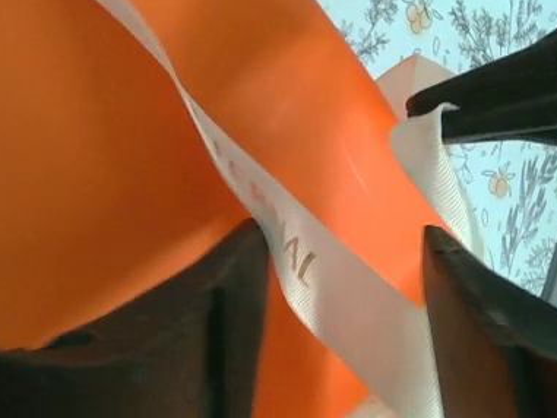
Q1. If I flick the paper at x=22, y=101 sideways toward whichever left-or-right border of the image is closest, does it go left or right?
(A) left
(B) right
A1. A

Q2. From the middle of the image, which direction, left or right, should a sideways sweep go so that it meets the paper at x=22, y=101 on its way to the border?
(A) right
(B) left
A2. B

